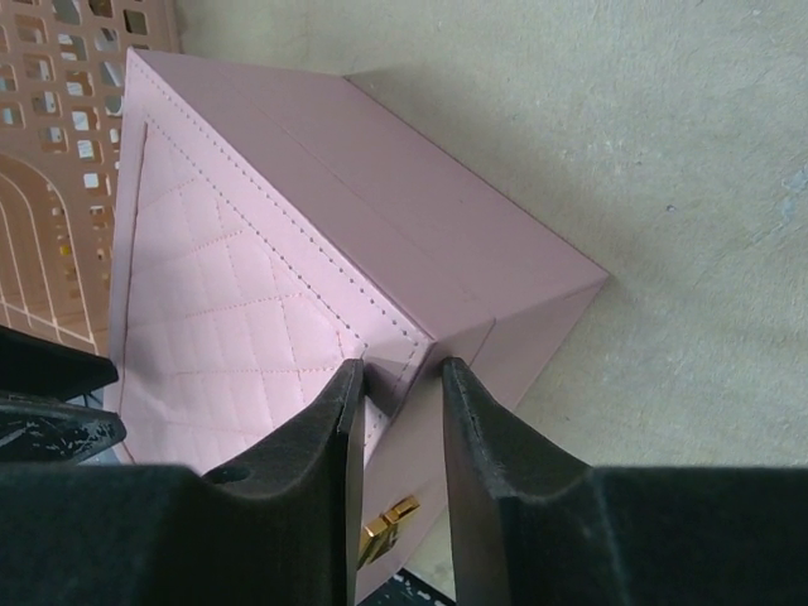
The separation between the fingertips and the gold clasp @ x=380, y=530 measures 0.081 metres.
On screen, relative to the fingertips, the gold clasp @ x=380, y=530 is lower.
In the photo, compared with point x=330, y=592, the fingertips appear higher.
